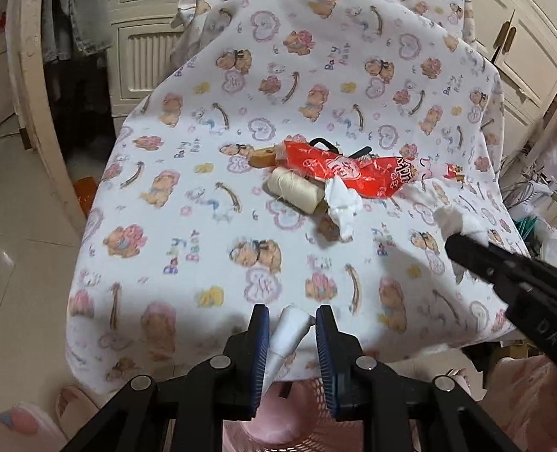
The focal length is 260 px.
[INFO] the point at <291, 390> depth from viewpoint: 47.8 cm
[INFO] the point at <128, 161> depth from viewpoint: 22.3 cm
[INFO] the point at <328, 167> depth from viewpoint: 23.9 cm
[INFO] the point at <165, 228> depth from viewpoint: 18.5 cm
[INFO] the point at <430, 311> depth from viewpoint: 18.1 cm
